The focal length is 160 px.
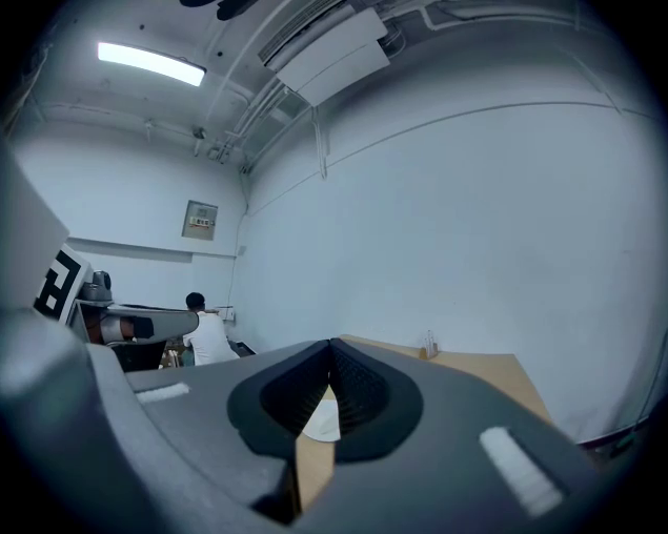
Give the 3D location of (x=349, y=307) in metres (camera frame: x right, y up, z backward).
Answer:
(0.102, -0.262, -1.009)

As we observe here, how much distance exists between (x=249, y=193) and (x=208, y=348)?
6.972ft

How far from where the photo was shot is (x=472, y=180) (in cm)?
59.6

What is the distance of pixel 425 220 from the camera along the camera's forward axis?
75.3cm

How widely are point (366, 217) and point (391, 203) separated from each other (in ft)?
0.582

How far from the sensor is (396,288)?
836 millimetres

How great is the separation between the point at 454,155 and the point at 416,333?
1002mm

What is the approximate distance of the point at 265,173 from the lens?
186.7 cm

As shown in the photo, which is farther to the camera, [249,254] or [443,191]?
[249,254]

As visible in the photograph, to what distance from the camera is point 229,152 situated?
169.1 cm

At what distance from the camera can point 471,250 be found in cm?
61.2

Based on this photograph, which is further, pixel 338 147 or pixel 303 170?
pixel 303 170

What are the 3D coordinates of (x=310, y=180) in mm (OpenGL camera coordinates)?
(-208, 778, -1313)

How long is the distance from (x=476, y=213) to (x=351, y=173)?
833 millimetres

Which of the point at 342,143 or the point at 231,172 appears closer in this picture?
the point at 342,143

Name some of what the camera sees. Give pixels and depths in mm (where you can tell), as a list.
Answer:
- bottle [429,342]: 638 mm
- bowl [322,418]

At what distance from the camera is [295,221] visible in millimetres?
1402

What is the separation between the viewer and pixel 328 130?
123.7 centimetres
